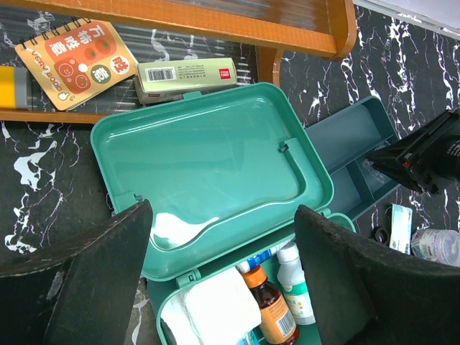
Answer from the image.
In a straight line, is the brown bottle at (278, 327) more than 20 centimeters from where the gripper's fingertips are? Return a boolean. true
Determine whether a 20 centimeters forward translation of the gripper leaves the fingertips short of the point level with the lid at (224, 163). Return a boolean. false
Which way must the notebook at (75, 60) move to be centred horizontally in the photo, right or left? right
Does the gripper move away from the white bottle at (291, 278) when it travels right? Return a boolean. false
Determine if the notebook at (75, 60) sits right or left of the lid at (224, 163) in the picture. left
